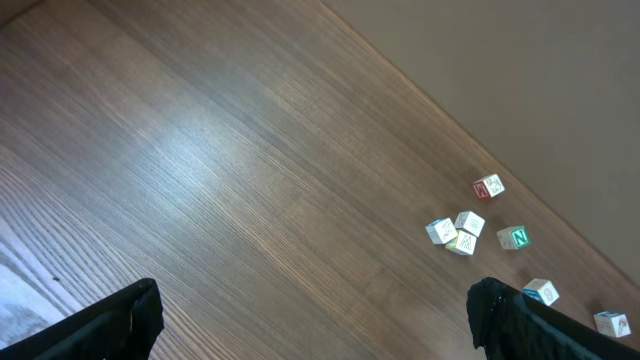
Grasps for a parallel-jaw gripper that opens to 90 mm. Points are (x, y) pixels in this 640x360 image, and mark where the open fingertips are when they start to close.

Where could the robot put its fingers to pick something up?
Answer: [[447, 214], [456, 261]]

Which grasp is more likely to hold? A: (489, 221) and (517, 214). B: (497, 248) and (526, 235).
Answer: B

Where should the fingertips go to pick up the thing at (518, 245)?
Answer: [[500, 225], [514, 252]]

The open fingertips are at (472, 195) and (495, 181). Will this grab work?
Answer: Yes

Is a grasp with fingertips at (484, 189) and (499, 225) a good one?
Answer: No

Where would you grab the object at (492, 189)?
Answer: [[473, 206], [494, 171]]

